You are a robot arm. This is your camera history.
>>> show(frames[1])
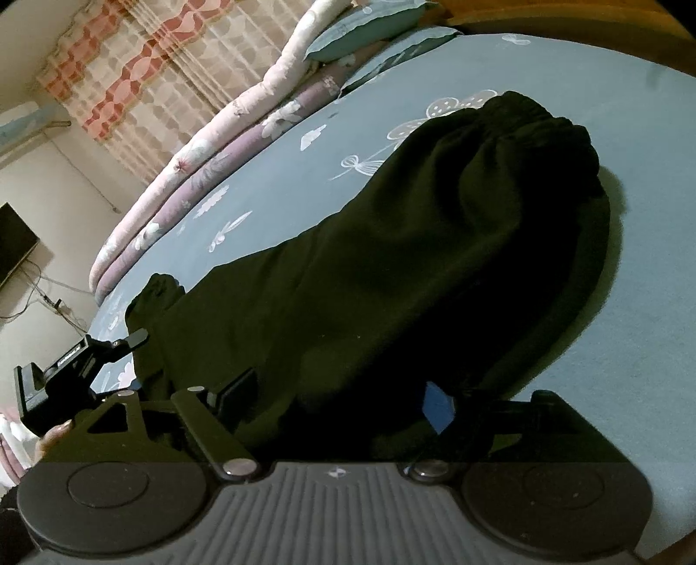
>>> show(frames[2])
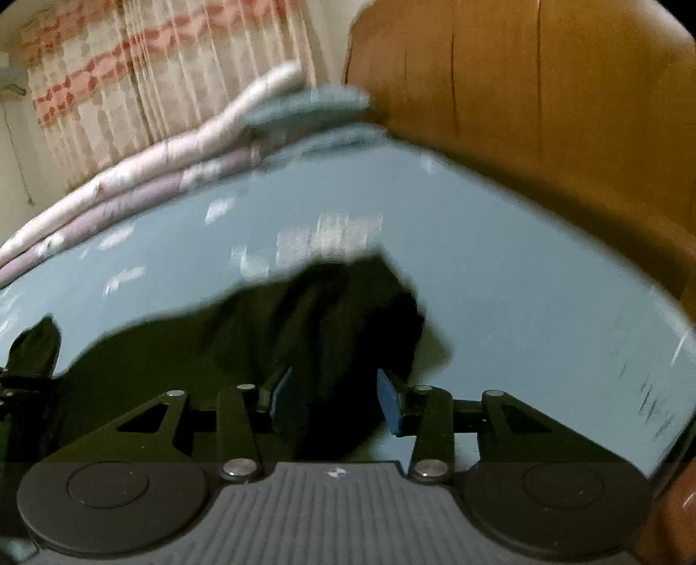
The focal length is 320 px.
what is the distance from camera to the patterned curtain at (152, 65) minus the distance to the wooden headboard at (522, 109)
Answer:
1.29m more distance.
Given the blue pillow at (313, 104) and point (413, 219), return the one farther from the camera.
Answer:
I'd go with the blue pillow at (313, 104).
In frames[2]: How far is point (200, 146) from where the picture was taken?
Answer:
Approximately 0.94m.
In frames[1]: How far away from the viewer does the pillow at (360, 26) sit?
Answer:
About 0.69m.
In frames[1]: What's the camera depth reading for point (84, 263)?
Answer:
About 1.91m from the camera.
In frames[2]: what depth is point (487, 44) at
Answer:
Close to 0.38m.
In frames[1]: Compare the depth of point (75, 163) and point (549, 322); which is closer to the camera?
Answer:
Point (549, 322), I think.
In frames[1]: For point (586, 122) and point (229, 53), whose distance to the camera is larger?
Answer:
Point (229, 53), by depth.
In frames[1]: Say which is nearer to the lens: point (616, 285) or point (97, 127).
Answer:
Point (616, 285) is closer.
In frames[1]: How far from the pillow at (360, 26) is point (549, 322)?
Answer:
0.99m or so.
